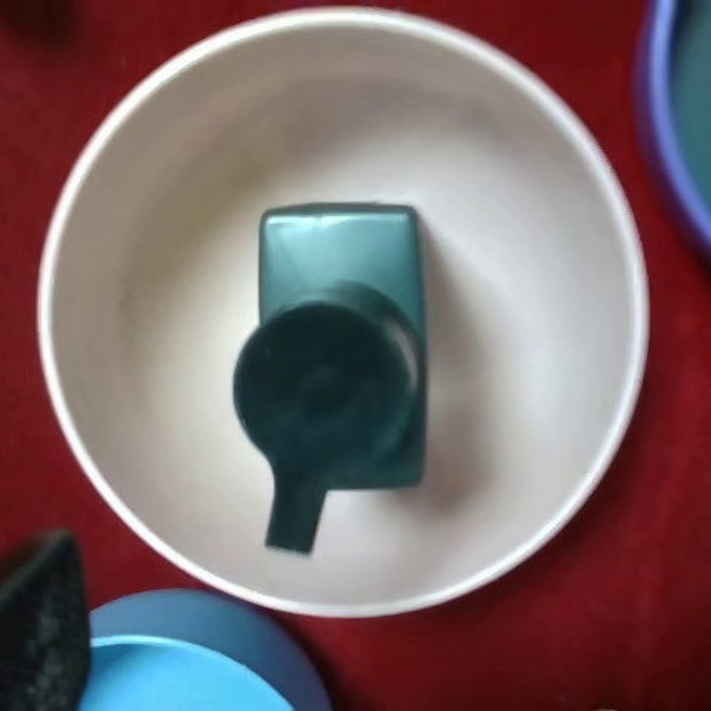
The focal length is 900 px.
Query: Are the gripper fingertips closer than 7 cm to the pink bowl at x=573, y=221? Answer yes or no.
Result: no
